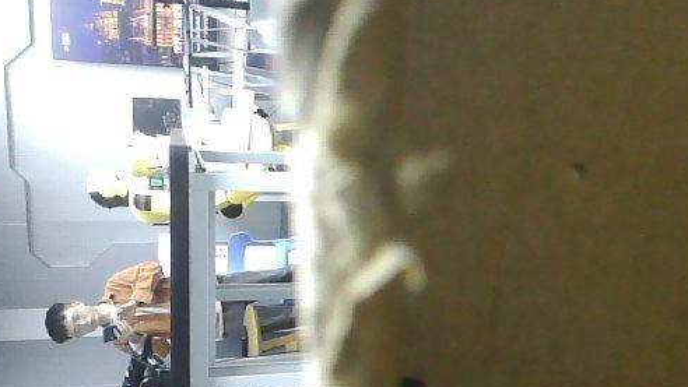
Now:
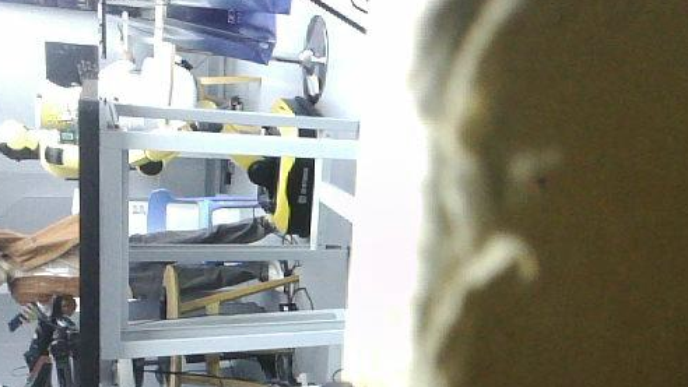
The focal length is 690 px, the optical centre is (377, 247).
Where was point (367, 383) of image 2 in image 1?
moved
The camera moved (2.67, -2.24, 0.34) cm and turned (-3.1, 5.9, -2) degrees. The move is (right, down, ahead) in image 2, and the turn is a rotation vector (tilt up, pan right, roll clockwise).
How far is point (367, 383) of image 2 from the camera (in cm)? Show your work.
In image 1: it moved, so can't triangulate
Estimated depth ≈ 10.4 cm
